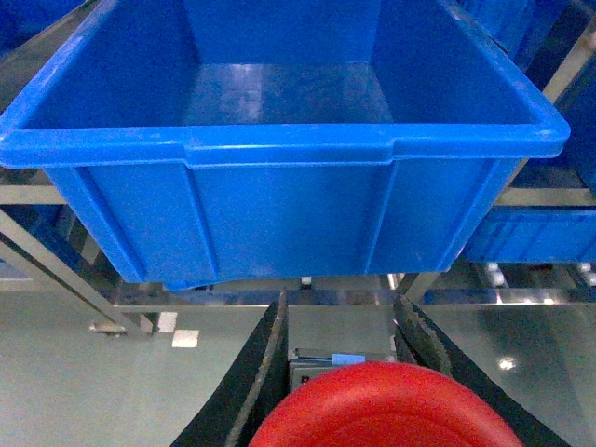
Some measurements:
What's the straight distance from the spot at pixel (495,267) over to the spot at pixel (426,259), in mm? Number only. 677
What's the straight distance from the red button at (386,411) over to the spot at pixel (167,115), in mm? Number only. 504
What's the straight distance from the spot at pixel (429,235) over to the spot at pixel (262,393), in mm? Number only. 265
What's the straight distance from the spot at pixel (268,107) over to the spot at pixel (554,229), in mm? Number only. 624
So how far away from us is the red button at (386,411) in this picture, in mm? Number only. 59
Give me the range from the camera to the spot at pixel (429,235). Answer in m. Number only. 0.307
